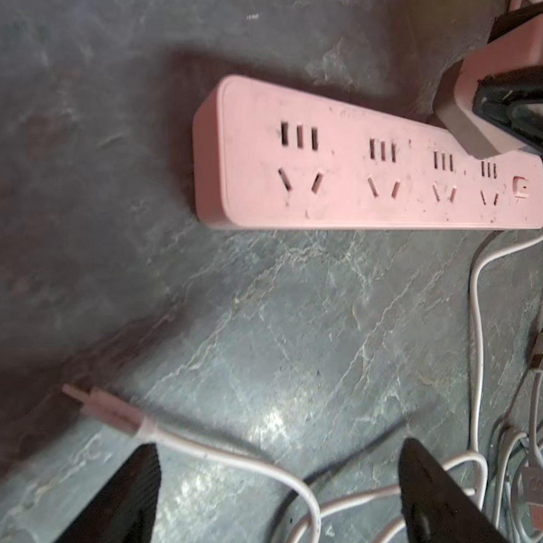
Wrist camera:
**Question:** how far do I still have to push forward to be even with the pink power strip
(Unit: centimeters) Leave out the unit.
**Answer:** 6.1

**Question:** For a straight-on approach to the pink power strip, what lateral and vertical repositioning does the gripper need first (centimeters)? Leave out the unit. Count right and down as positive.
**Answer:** +0.8, -6.0

